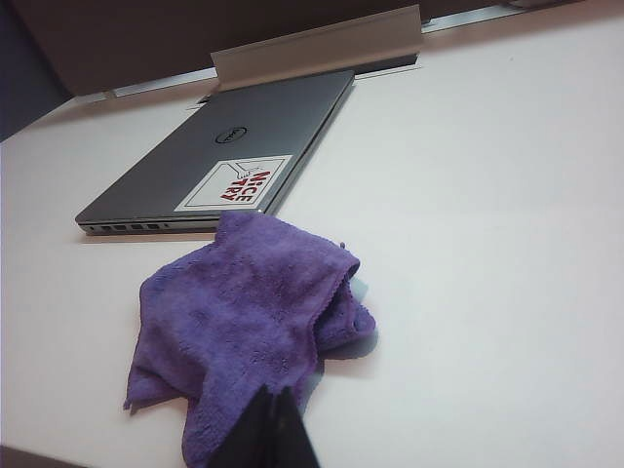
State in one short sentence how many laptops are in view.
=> There is one laptop in view.
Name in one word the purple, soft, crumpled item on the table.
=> Cloth
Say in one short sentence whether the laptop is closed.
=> Yes, the laptop is closed.
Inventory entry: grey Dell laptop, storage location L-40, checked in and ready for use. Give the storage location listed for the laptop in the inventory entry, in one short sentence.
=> The laptop's listed storage location is L-40.
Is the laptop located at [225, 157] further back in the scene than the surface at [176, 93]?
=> no
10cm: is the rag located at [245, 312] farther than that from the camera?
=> yes
